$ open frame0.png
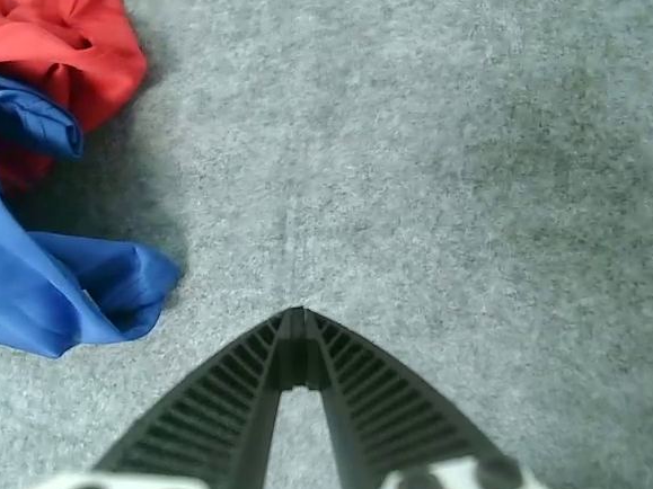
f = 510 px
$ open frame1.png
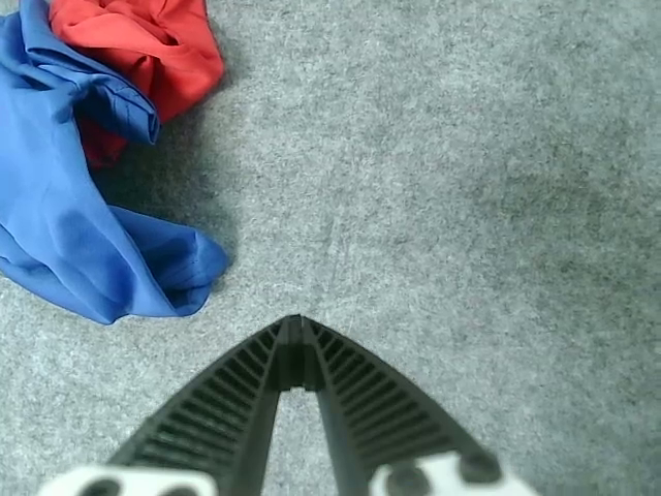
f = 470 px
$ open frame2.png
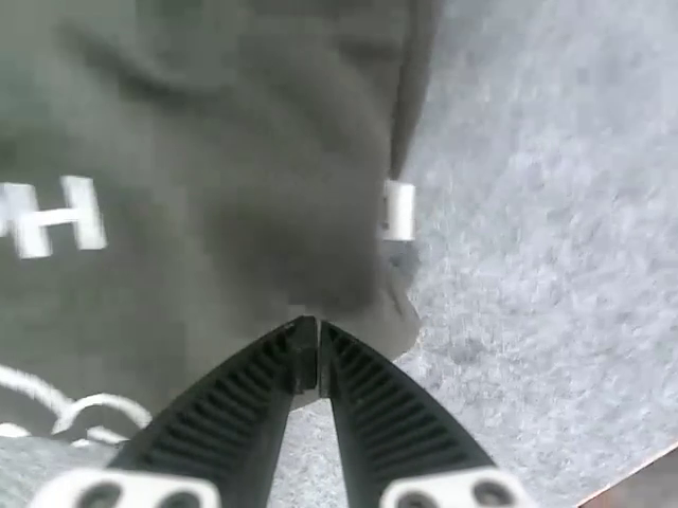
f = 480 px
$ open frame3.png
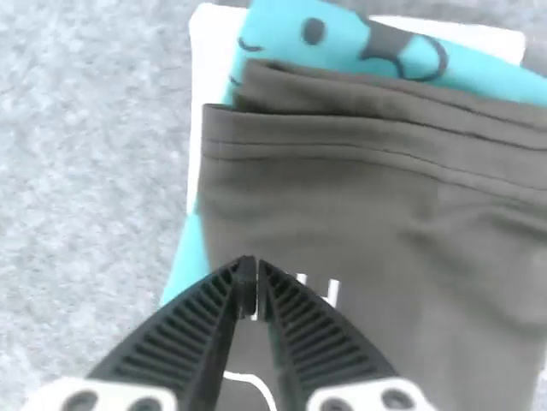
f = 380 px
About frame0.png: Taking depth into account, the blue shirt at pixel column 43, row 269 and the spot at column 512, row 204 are 22.7 cm apart.
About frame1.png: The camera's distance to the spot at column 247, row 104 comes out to 29.2 cm.
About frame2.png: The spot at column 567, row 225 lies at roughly 17.4 cm from the camera.
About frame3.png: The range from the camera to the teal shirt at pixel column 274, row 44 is 15.4 cm.
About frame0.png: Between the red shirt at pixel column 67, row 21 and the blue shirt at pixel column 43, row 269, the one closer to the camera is the blue shirt.
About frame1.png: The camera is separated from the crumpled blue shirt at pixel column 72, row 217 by 22.3 cm.
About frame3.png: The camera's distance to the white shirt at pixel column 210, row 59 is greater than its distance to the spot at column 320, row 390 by 9.4 cm.
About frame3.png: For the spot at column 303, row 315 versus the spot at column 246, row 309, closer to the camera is the spot at column 303, row 315.
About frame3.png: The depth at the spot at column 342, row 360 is 8.7 cm.
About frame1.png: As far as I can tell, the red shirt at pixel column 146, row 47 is 24.5 cm from the camera.
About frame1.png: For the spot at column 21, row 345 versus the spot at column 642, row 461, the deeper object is the spot at column 21, row 345.
